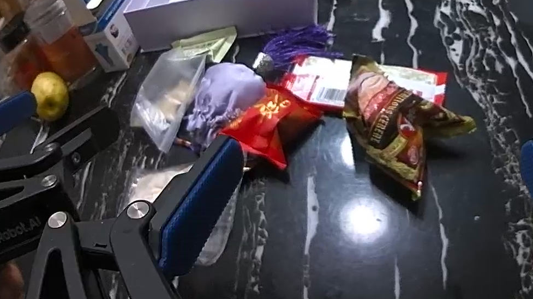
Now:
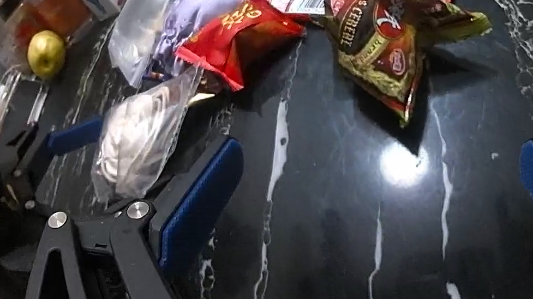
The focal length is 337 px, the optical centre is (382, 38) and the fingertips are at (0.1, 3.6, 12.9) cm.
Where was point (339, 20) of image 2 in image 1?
[370, 123]
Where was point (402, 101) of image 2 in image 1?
[416, 182]
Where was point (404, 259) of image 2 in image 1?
[416, 292]
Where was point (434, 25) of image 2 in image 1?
[435, 126]
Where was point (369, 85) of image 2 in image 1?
[391, 170]
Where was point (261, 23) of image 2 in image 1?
[292, 111]
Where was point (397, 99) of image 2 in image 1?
[413, 181]
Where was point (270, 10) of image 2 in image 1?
[293, 98]
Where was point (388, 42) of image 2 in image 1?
[407, 141]
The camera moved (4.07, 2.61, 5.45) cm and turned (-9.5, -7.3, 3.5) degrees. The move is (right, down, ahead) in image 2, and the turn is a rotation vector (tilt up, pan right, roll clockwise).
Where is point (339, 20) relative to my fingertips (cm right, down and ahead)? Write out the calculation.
Match in image 1: (370, 123)
Lens distortion: small
Without the rotation = (370, 123) rotated by (9.5, 7.3, -3.5) degrees = (416, 65)
Parallax in x = 416 − 339 = 77 px
Pixels from centre = 416 − 382 = 34 px
Depth = (focal length × move right − pixels from centre × move ahead) ÷ parallax = (337 × 4.07 − 34 × 5.45) ÷ 77 = (1371.59 − 185.3) ÷ 77 = 1186.29 ÷ 77 = 15.4 cm
Right of the camera = (x − centre x) × depth ÷ focal length = (339 − 382) × 15.4 ÷ 337 = -2.0 cm
Down from the camera = (y − centre y) × depth ÷ focal length = (20 − 38) × 15.4 ÷ 337 = -0.8 cm
From the fingertips = (right, down, depth) − fingertips = (-2.0, -0.8, 15.4) − (0.1, 3.6, 12.9) = (-2.1, -4.4, 2.5) cm
Is that point where the fingertips would close? no
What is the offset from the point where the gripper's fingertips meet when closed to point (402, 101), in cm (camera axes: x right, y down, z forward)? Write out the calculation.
Match in image 1: (416, 182)
Lens distortion: small
Without the rotation = (416, 182) rotated by (9.5, 7.3, -3.5) degrees = (464, 119)
Parallax in x = 464 − 402 = 62 px
Pixels from centre = 464 − 382 = 82 px
Depth = (focal length × move right − pixels from centre × move ahead) ÷ parallax = (337 × 4.07 − 82 × 5.45) ÷ 62 = (1371.59 − 446.9) ÷ 62 = 924.69 ÷ 62 = 14.9 cm
Right of the camera = (x − centre x) × depth ÷ focal length = (402 − 382) × 14.9 ÷ 337 = 0.9 cm
Down from the camera = (y − centre y) × depth ÷ focal length = (101 − 38) × 14.9 ÷ 337 = 2.8 cm
From the fingertips = (right, down, depth) − fingertips = (0.9, 2.8, 14.9) − (0.1, 3.6, 12.9) = (0.8, -0.8, 2.0) cm
Is that point where the fingertips would close? no
